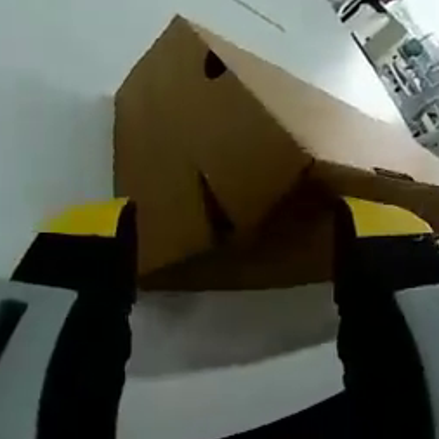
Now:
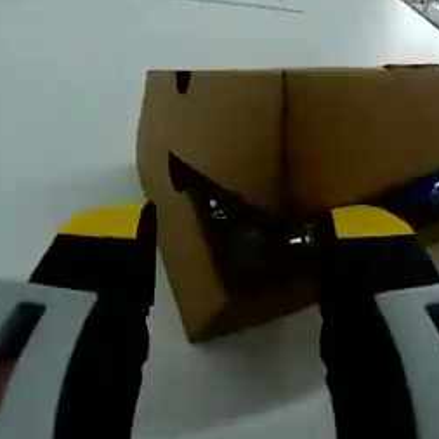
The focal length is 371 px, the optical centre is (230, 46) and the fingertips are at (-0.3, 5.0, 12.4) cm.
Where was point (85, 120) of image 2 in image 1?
[76, 42]
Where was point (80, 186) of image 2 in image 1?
[57, 108]
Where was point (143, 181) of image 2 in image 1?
[117, 118]
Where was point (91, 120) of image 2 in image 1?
[80, 44]
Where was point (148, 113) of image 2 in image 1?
[153, 59]
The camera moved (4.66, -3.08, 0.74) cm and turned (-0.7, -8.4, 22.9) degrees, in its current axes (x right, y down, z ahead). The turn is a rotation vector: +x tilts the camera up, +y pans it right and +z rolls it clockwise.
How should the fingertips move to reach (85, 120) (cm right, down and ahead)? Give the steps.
Same point in image 1: (76, 42)
Lens distortion: noticeable, but triangulation still works here
Without the rotation = (76, 42) rotated by (0.7, 8.4, -22.9) degrees = (144, 85)
Disparity in x = 144 - 85 = 59 px
Pixels from centre = 144 - 230 = -86 px
Depth = (focal length × move right - pixels from centre × move ahead) / disparity = (371 × 4.66 - (-86) × 0.74) / 59 = (1728.86 - (-63.64)) / 59 = 1792.5 / 59 = 30.4 cm
Right of the camera ≈ -12.7 cm
Down from the camera ≈ 6.5 cm
From the fingertips = (right, down, depth) - fingertips = (-12.7, 6.5, 30.4) - (-0.3, 5.0, 12.4) = (-12.4, 1.5, 18.0) cm
Would closing now pinch that exact spot? no
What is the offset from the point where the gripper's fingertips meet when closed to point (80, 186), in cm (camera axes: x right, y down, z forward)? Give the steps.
Same point in image 1: (57, 108)
Lens distortion: too large to triangulate
Depth ≈ 24.6 cm
Right of the camera ≈ -11.2 cm
Down from the camera ≈ 10.4 cm
From the fingertips = (right, down, depth) - fingertips = (-11.2, 10.4, 24.6) - (-0.3, 5.0, 12.4) = (-10.9, 5.4, 12.2) cm
Would closing now pinch that exact spot? no
